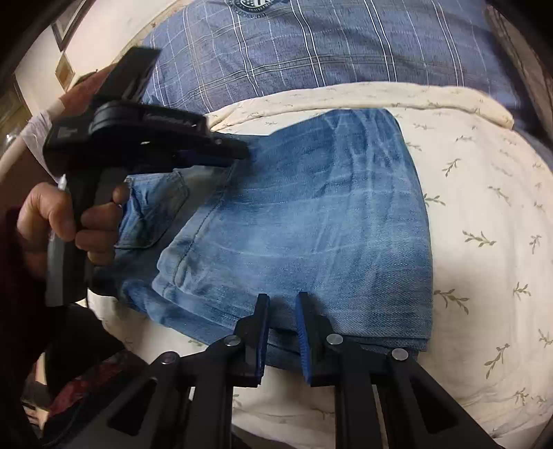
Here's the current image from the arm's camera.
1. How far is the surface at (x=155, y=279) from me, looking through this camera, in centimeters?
14.1
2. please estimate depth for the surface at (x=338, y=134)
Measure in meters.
0.149
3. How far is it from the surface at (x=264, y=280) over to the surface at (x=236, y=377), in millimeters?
67
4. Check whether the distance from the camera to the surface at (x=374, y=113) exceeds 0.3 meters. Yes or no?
no
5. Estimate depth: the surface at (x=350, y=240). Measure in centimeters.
11.7
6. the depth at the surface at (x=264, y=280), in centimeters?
12.6
